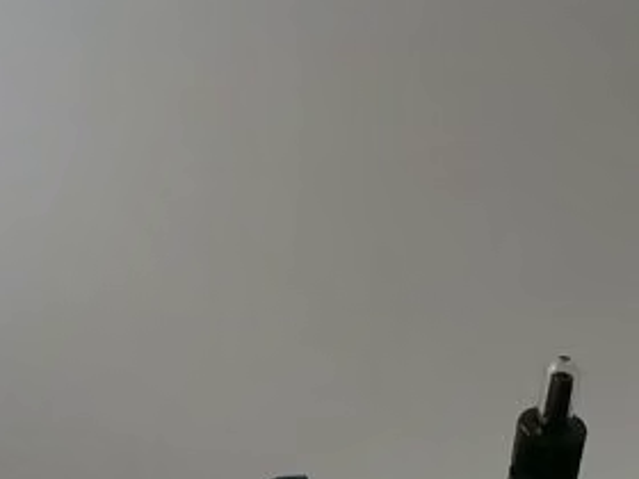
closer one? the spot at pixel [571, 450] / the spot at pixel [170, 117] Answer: spot at pixel [571, 450]
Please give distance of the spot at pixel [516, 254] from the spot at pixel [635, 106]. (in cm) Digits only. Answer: 10.5
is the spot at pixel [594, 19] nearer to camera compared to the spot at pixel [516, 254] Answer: yes
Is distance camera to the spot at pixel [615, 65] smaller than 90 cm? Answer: yes
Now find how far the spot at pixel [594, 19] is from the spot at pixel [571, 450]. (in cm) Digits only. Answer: 25.3
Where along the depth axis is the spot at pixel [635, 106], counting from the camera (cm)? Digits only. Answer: 36.9
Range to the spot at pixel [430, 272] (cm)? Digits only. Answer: 47.4
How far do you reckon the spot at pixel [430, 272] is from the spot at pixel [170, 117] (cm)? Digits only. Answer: 15.7
